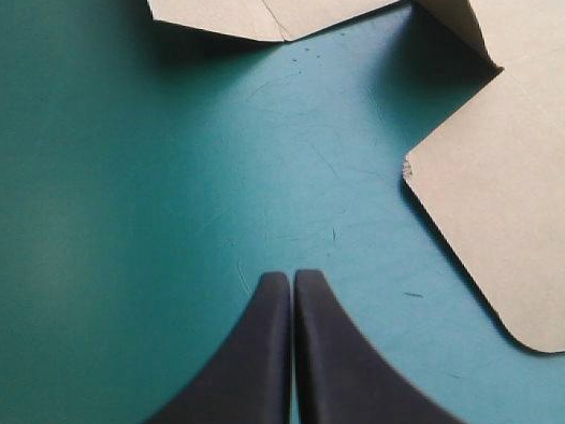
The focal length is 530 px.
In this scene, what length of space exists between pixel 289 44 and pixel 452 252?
183 mm

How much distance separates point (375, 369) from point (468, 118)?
0.274m

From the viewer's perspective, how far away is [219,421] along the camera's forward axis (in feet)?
0.219

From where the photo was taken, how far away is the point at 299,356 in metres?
0.101

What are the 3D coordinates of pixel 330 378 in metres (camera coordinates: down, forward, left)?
(0.023, 0.077, -0.007)

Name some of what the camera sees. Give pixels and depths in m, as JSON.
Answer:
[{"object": "bare teal-green cover", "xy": [109, 209], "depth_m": 0.305}]

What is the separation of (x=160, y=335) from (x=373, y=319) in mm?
104

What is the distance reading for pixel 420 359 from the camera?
253mm

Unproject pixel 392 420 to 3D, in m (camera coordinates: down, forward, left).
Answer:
(0.025, 0.066, -0.013)

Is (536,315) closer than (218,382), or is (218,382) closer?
(218,382)

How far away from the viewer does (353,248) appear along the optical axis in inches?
11.15

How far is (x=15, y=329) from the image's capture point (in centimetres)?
27.2

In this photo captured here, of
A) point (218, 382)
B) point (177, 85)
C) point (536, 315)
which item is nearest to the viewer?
point (218, 382)

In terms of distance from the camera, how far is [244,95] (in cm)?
34.4

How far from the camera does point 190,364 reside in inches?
10.17

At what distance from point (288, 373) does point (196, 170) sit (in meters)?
0.229

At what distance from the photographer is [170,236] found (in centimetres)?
29.4

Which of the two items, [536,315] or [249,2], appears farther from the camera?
[249,2]
